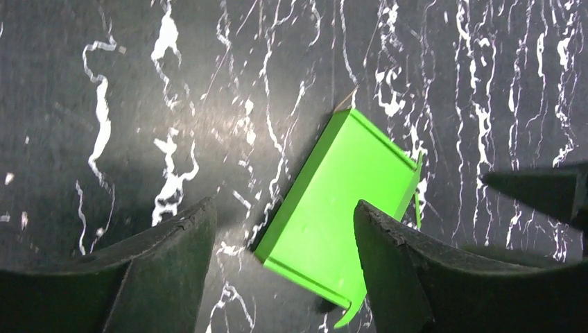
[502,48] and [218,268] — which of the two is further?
[502,48]

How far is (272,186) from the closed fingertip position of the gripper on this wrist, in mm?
76

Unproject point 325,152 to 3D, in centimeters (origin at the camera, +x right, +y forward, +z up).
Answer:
(2.6, 21.5, 1.2)

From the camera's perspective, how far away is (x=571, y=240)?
40.9 centimetres

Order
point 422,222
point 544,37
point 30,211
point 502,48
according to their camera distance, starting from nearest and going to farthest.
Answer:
point 30,211, point 422,222, point 502,48, point 544,37

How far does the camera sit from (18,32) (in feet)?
0.527

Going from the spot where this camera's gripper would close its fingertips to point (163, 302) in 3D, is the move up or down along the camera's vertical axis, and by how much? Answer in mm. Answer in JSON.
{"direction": "down", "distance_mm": 21}

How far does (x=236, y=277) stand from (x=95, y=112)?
0.460ft

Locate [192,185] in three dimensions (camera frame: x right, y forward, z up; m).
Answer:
(-0.064, 0.201, -0.011)

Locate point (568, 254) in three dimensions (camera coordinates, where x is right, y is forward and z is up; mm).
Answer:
(383, 406, -116)

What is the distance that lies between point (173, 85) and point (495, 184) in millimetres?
250

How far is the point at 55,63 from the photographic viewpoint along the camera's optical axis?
0.551 ft

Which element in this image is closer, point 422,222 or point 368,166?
point 368,166

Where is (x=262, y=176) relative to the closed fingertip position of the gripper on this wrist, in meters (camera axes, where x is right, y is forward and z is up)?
(-0.017, 0.071, 0.012)

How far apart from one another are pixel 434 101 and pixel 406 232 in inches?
9.32

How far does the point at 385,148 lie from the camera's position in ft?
0.774

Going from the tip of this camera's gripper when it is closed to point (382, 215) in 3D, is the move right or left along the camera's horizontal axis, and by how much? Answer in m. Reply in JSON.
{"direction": "right", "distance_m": 0.039}

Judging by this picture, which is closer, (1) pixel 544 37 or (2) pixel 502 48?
(2) pixel 502 48

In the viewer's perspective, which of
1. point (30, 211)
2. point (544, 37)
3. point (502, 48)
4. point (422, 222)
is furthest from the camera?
point (544, 37)

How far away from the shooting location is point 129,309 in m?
0.069

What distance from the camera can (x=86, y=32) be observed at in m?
0.173

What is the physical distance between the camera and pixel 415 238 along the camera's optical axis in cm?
9.2

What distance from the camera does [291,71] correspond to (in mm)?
228

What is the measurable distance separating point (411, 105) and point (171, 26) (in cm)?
21.2

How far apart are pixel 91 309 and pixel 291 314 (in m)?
0.201

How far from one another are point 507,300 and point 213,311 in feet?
0.649

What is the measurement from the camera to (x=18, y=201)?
163 mm
